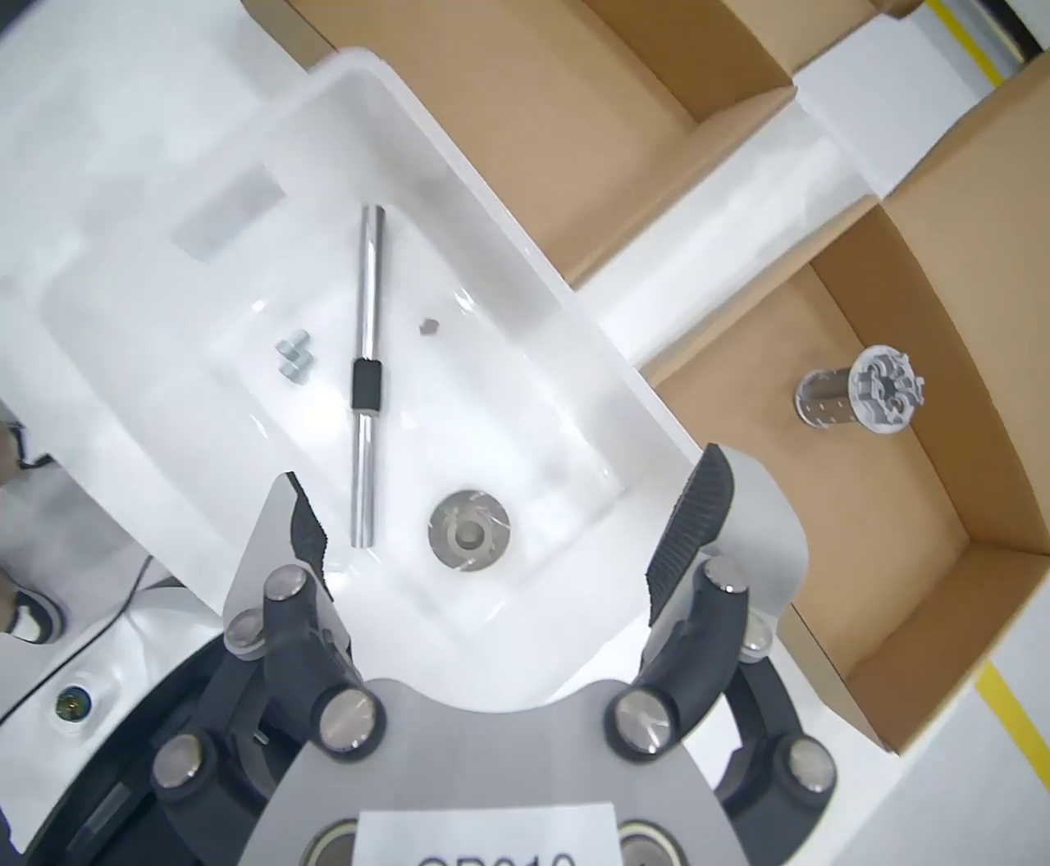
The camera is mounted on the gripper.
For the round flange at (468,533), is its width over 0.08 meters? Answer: Nope.
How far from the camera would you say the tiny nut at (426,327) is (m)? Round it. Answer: 0.28
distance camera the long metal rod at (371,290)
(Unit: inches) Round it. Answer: 11
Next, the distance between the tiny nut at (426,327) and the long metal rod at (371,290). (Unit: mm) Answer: 44
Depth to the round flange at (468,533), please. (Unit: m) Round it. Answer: 0.27
